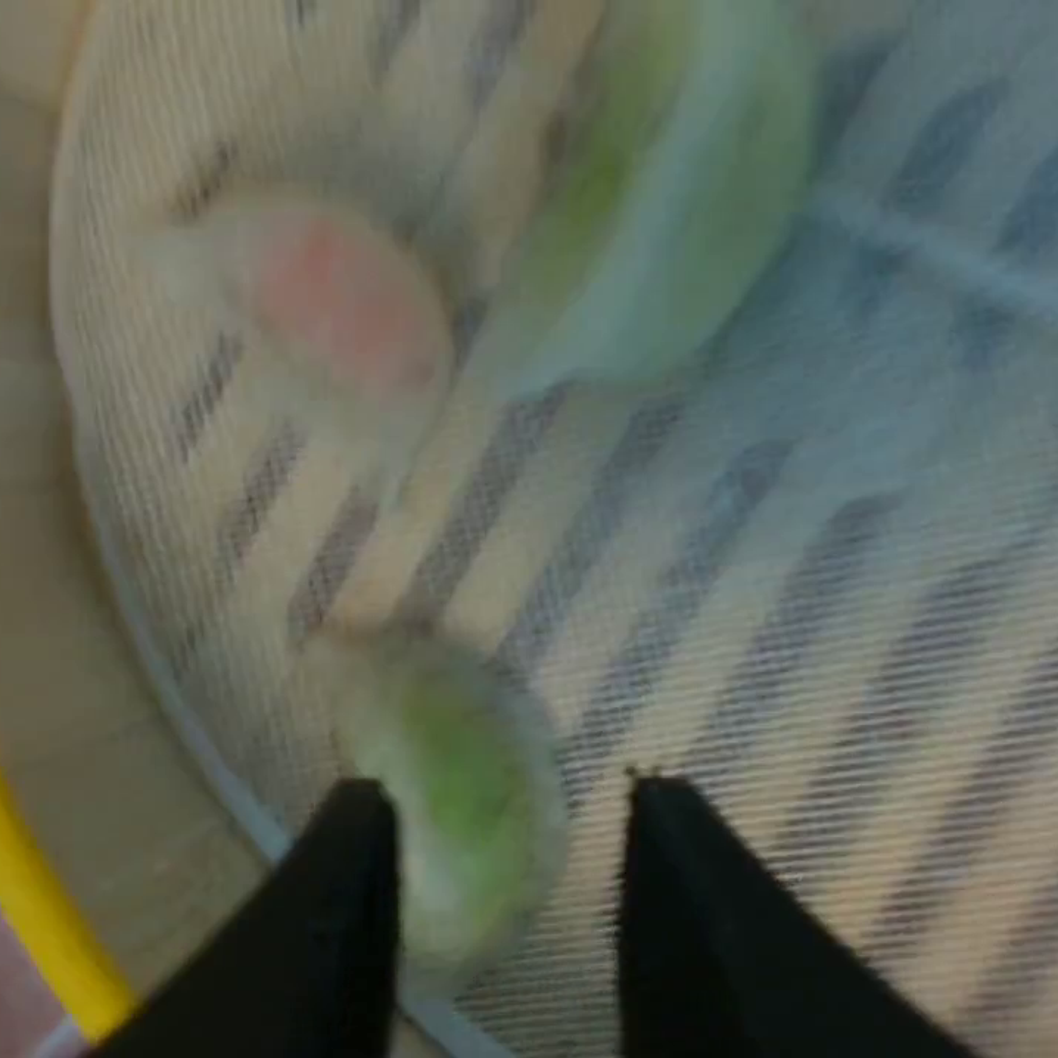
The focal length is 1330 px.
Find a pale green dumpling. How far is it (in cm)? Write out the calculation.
Location: (444, 731)
Edge pixels: (403, 632), (509, 946)
Size in pixels = sqrt((509 - 403)^2 + (946 - 632)^2) = 331 px
Real size: about 4.2 cm
Distance = focal length * real size / size in pixels = 1330 * 4.2 / 331 = 16.9 cm
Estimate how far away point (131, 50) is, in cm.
16.9
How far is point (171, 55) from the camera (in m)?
0.169
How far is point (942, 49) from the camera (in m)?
0.155
